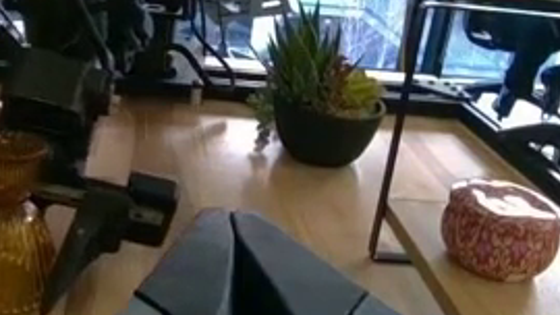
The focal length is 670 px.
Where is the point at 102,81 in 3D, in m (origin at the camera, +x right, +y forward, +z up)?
(-0.108, 0.395, 0.046)

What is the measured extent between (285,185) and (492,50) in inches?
126.99

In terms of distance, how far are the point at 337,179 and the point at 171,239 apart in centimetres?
19.1

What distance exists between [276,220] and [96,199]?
17.7cm

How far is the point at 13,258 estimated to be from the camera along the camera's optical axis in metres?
0.367

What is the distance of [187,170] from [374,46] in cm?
330.6

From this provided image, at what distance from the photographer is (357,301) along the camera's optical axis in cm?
7.6

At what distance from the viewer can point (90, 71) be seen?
383 millimetres

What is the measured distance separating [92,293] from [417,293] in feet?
0.702

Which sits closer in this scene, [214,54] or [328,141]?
[328,141]

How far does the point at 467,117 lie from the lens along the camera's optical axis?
0.811m

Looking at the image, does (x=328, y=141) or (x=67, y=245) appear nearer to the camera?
(x=67, y=245)

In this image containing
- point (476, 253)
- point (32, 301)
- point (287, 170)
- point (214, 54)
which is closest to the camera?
point (32, 301)

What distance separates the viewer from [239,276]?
0.282 feet

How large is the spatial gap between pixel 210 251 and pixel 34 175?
31.8 cm

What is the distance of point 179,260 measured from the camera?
0.084m

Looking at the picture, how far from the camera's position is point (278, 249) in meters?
0.090

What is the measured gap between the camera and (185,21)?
2.458ft

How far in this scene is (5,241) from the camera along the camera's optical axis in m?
0.366

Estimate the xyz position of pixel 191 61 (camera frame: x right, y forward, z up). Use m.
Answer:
(-0.104, 0.771, 0.112)

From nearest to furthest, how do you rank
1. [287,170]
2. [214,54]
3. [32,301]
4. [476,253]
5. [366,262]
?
[32,301], [476,253], [366,262], [287,170], [214,54]

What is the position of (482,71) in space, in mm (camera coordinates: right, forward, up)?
(1039, 3720, 458)
